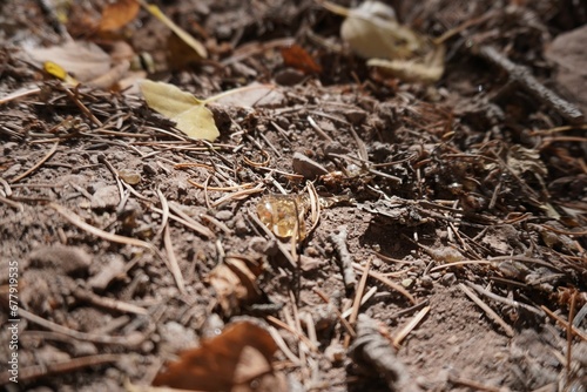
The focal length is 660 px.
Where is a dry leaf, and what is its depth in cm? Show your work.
Pixel: (75, 59)
Endpoints: (26, 51), (109, 65)
Size in pixels = √((109 − 26)² + (65 − 51)²) = 84 px
True size ≈ 3.8 cm
Depth = focal length × true size / size in pixels = 660 × 3.8 / 84 = 29.9 cm
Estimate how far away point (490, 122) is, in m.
0.30
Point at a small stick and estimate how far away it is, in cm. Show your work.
Pixel: (83, 335)
Endpoints: (19, 313), (140, 344)
Size in pixels = √((140 − 19)² + (344 − 313)²) = 125 px
True size ≈ 3.7 cm
Depth = focal length × true size / size in pixels = 660 × 3.7 / 125 = 19.5 cm
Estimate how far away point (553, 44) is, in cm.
33.6
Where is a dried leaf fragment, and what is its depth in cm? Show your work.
Pixel: (181, 109)
Endpoints: (141, 82), (218, 135)
Size in pixels = √((218 − 141)² + (135 − 82)²) = 93 px
True size ≈ 3.8 cm
Depth = focal length × true size / size in pixels = 660 × 3.8 / 93 = 27.0 cm
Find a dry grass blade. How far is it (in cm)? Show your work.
Pixel: (100, 231)
Endpoints: (49, 205), (160, 255)
Size in pixels = √((160 − 49)² + (255 − 205)²) = 122 px
True size ≈ 4.0 cm
Depth = focal length × true size / size in pixels = 660 × 4.0 / 122 = 21.6 cm
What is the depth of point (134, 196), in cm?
22.9
